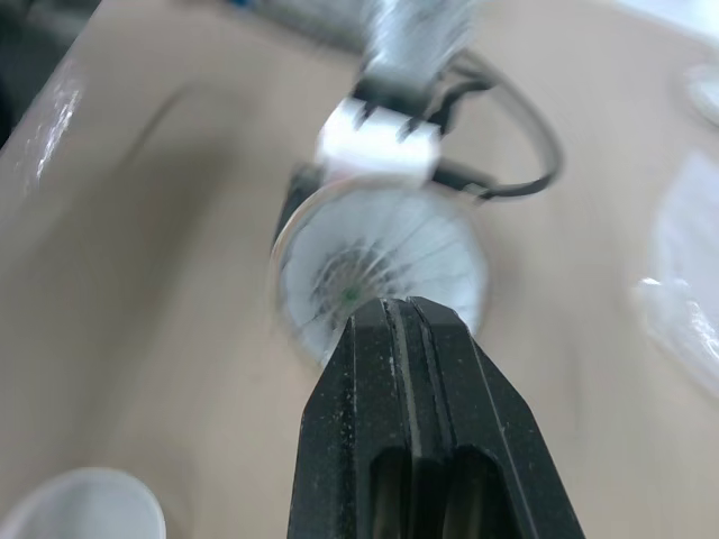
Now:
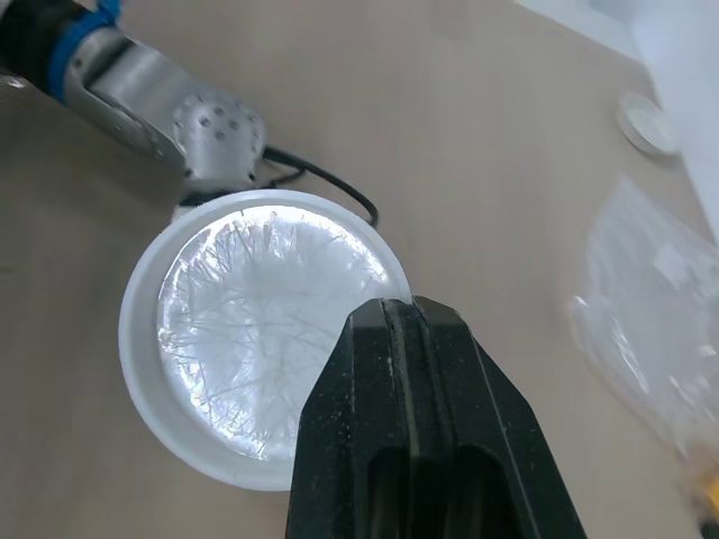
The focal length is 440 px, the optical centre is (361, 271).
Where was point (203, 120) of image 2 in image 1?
moved
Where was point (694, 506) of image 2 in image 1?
out of view
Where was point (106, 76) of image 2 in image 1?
moved
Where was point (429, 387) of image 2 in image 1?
on the gripper
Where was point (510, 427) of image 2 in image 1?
on the gripper
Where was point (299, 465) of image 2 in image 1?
on the gripper
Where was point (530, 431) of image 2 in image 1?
on the gripper
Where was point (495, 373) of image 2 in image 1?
on the gripper
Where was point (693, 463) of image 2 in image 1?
out of view
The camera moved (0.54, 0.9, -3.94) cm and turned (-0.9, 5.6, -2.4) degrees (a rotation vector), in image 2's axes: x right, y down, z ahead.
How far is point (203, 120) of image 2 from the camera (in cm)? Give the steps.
Match in image 1: it moved, so can't triangulate
Estimated depth ~ 24.8 cm
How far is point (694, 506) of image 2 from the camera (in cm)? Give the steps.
Match in image 1: out of view, so can't triangulate
Estimated depth ~ 38.8 cm
